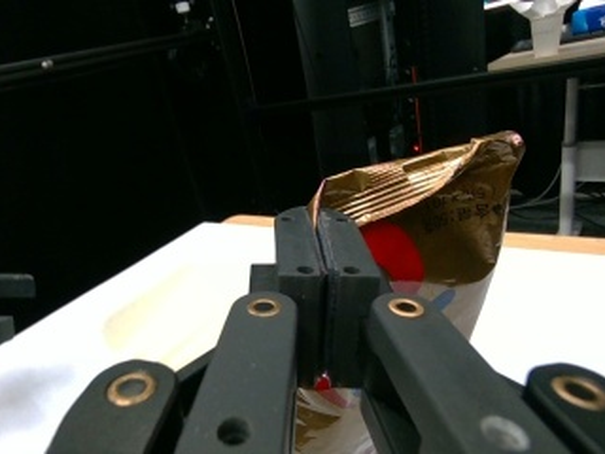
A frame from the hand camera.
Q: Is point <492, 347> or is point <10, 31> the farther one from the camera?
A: point <10, 31>
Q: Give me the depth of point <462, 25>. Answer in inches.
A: approx. 66.6 inches
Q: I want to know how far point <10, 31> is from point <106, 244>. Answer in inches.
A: approx. 24.9 inches
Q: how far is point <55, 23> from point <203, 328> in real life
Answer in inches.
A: approx. 42.9 inches
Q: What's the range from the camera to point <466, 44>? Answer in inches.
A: approx. 67.0 inches
